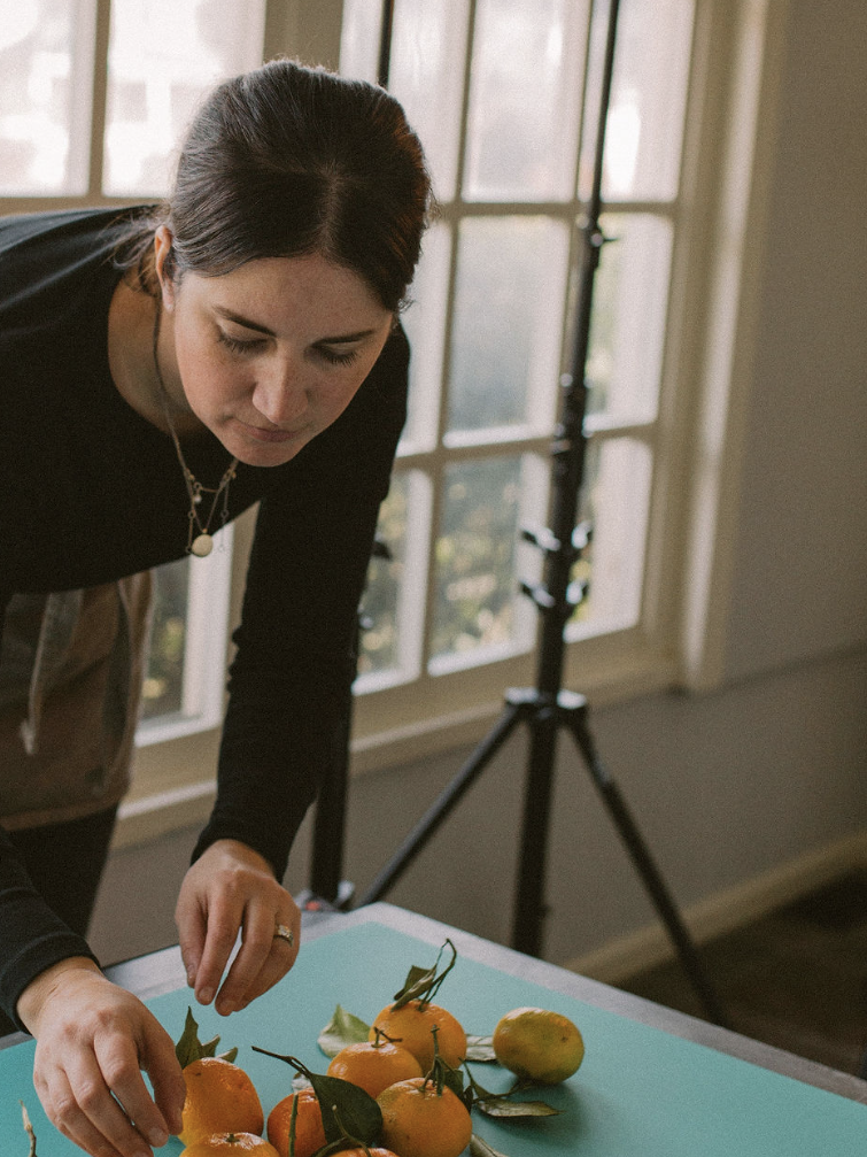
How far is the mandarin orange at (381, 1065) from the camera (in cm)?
130.4
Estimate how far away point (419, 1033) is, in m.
1.368
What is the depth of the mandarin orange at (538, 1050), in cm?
137.4
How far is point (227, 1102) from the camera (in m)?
1.249
